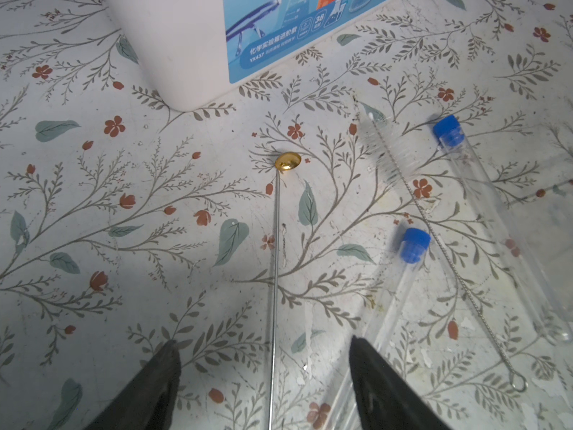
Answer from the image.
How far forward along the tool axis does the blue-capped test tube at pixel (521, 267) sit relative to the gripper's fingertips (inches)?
The blue-capped test tube at pixel (521, 267) is 2.9 in ahead.
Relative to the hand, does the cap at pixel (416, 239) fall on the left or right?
The answer is right.
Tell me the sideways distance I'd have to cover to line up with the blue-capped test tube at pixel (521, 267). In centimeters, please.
18.3 cm right.
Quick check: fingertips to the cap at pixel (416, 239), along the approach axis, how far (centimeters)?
The cap at pixel (416, 239): 7.5 cm.
